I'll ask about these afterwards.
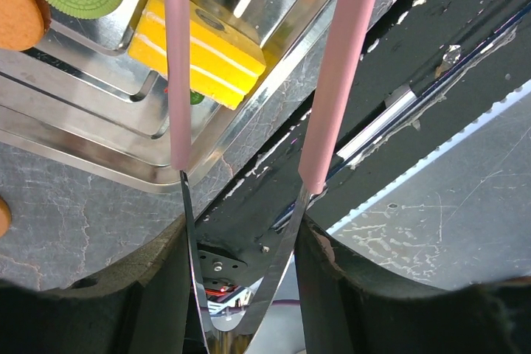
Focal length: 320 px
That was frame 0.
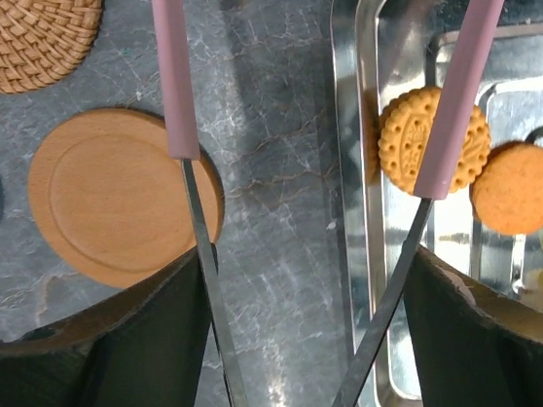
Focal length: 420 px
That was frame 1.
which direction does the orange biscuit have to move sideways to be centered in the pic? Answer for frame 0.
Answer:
right
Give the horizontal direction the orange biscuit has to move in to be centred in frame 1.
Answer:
left
